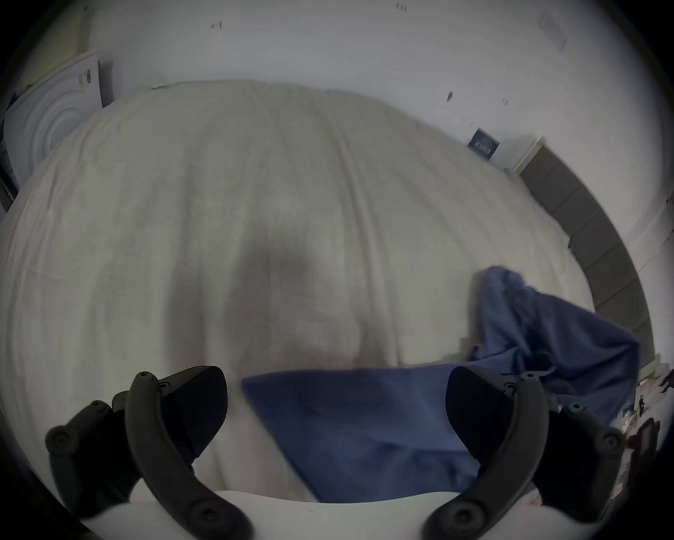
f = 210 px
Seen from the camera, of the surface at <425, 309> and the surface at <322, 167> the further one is the surface at <322, 167>.
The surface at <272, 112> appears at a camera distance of 30.6 cm.
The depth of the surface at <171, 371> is 9.0 cm.
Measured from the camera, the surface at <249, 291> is 13.2 cm away.
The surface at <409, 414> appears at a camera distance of 11.0 cm.
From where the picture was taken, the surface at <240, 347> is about 11.3 cm away.
